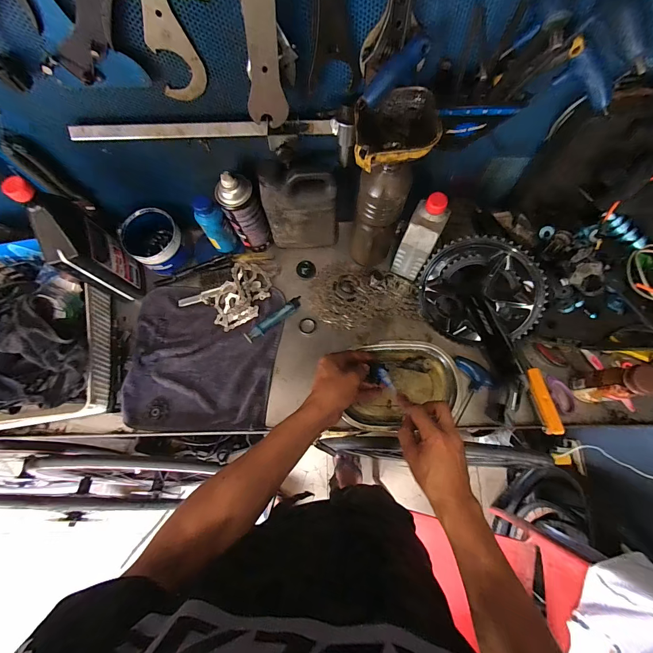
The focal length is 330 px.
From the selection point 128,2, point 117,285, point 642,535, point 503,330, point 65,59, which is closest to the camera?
point 128,2

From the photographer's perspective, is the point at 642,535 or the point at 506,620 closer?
the point at 506,620

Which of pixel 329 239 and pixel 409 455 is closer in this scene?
pixel 409 455

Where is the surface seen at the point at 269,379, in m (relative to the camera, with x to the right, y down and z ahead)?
(-0.104, 0.096, 0.597)

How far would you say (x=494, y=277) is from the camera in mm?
527

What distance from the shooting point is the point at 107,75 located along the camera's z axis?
1.289 feet

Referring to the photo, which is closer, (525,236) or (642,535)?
(525,236)

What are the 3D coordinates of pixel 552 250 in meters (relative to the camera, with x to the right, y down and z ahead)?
(0.404, -0.136, 0.587)

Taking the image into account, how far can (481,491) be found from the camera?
4.184 ft

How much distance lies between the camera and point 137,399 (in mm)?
601

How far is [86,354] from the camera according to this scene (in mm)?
543

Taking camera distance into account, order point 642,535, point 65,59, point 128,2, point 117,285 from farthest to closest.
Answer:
1. point 642,535
2. point 117,285
3. point 65,59
4. point 128,2

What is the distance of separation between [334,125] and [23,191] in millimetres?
434

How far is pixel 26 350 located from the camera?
1.737 feet

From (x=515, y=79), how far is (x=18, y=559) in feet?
7.741

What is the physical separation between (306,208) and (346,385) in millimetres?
305

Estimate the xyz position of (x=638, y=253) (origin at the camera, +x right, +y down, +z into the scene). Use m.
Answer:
(0.559, -0.131, 0.589)

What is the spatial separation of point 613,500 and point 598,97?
101.3cm

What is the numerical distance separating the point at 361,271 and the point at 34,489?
1267 millimetres

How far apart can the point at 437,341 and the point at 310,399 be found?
11.69 inches

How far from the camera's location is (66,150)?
1.706 ft

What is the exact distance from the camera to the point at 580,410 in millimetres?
568

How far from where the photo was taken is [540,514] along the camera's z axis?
3.498ft
